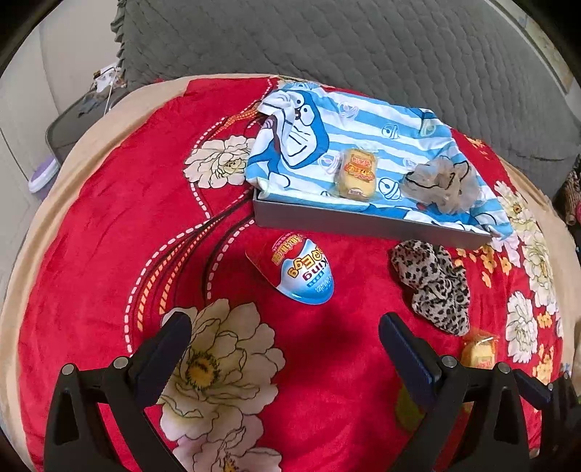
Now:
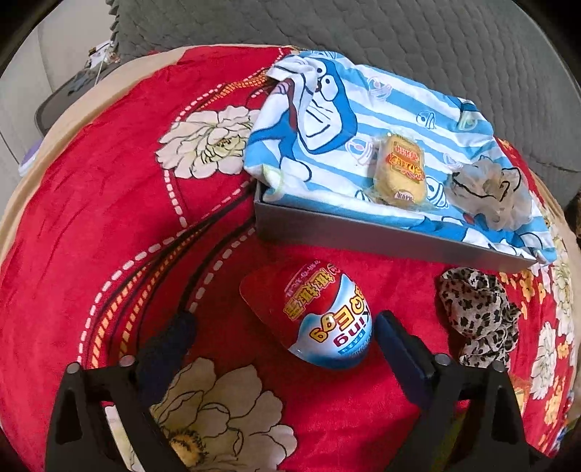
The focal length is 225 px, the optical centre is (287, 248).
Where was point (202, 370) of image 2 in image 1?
[220, 305]
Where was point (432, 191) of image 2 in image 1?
[388, 188]
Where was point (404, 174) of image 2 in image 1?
[356, 177]
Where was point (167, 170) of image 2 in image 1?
[192, 182]
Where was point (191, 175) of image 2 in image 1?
[210, 186]
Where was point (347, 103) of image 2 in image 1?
[322, 125]
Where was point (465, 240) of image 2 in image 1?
[406, 218]
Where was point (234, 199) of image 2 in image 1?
[240, 201]
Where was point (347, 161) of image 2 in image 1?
[318, 172]
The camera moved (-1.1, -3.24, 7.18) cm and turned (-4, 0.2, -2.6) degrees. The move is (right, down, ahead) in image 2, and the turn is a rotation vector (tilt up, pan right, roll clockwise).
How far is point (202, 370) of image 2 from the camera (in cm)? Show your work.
Match in image 1: (220, 305)
Lens distortion: too large to triangulate
Depth ≈ 10.0 cm
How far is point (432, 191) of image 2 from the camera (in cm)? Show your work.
Match in image 1: (388, 188)
Lens distortion: too large to triangulate
Depth ≈ 18.1 cm
